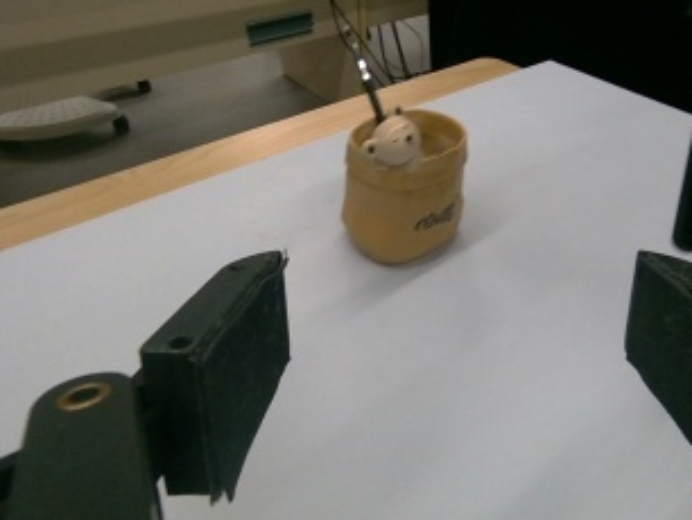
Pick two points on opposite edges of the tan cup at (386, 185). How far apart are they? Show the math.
Actual size ≈ 7.3 cm
Edges: (346, 183), (459, 189)
Size in pixels = √((459 − 346)² + (189 − 183)²) = 113 px
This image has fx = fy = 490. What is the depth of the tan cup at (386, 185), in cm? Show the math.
Distance from the camera = focal length × actual size ÷ size in pixels = 490 × 7.3 ÷ 113 = 31.7 cm
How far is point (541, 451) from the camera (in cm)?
23.5
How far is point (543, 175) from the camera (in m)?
0.422
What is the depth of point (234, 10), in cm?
134.5
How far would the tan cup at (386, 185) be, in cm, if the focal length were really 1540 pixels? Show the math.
Distance from the camera = focal length × actual size ÷ size in pixels = 1540 × 7.3 ÷ 113 = 99.5 cm
